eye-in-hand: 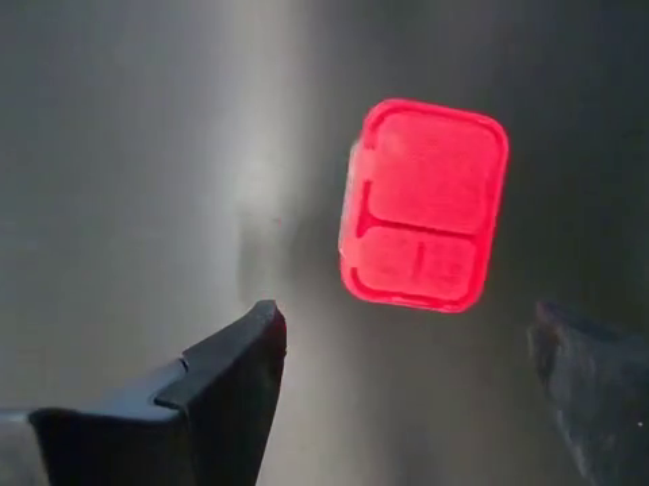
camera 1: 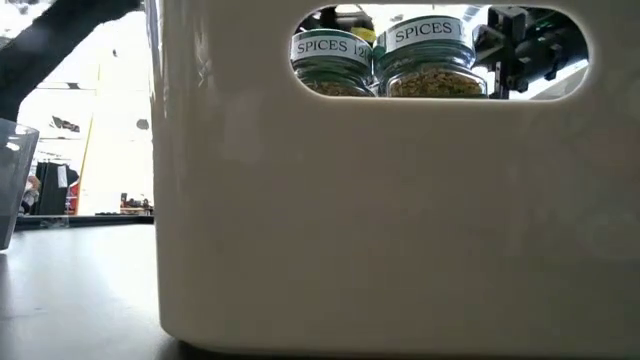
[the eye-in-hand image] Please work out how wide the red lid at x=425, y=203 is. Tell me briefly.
It's about 4.8 centimeters across.
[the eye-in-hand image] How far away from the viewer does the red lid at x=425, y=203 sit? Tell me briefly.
Its depth is about 13.3 centimeters.
